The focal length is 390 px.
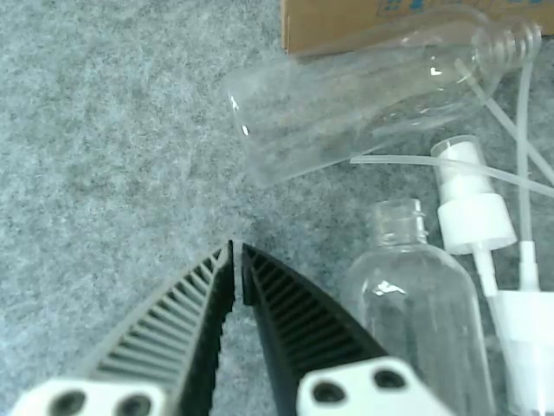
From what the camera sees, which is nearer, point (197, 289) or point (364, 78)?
point (197, 289)

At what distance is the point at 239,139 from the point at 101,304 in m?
0.10

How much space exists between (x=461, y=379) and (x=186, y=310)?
0.10m

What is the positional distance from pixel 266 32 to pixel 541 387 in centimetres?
19.2

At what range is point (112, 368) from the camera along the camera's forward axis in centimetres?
8.5

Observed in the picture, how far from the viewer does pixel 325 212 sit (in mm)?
177

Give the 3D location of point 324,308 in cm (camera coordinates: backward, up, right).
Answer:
(-10.3, -2.5, 1.3)

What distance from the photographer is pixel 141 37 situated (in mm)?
202

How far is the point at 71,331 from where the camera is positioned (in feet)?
0.58

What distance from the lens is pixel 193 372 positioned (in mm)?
85

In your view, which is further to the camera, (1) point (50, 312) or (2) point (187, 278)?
(1) point (50, 312)

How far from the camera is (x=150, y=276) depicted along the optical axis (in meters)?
0.18

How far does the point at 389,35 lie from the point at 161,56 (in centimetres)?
11.2

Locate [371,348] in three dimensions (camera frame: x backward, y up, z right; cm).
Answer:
(-8.8, -3.1, 2.2)

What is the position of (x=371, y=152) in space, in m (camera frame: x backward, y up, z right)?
(-0.179, 0.028, 0.044)

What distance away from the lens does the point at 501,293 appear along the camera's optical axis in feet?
0.49

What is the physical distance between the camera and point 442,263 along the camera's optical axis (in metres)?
0.14

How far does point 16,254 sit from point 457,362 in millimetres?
195

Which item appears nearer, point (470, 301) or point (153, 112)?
point (470, 301)

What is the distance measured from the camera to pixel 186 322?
0.10m

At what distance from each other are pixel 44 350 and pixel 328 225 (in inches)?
5.51
